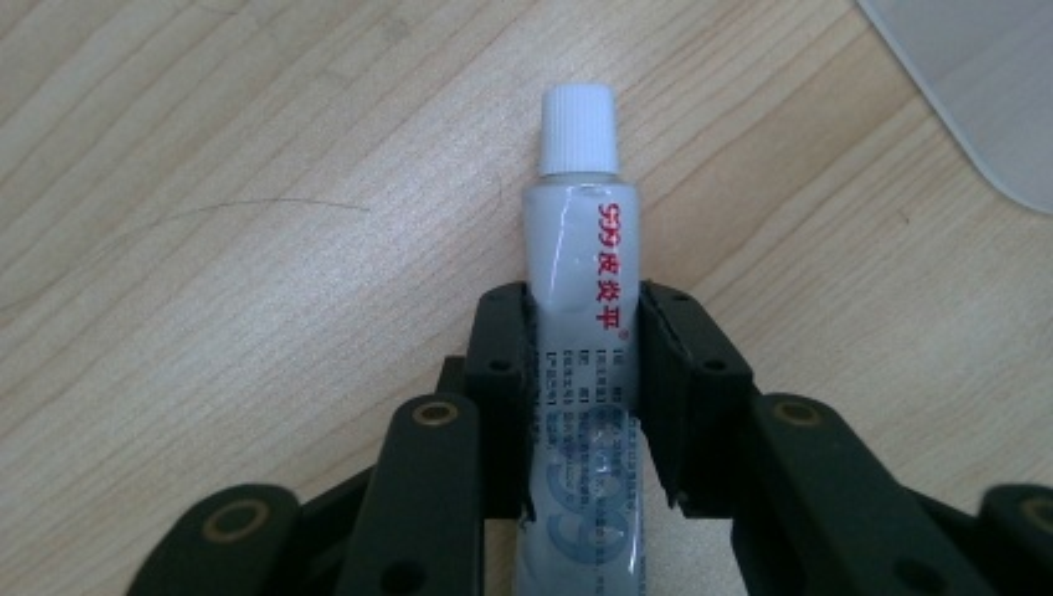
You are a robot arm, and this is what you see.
Q1. From where this photo was taken, how far away is the white ribbed cap near 577,127? Give it in m. Digits only.
A1. 0.085

Q2. Estimate the distance that separates the small white ointment tube near 584,336 and the white ribbed cap near 577,127. Give it in m. Digits only.
A2. 0.033

Q3. From this photo, how wide is the white ribbed cap near 577,127? Give it in m. Digits only.
A3. 0.012

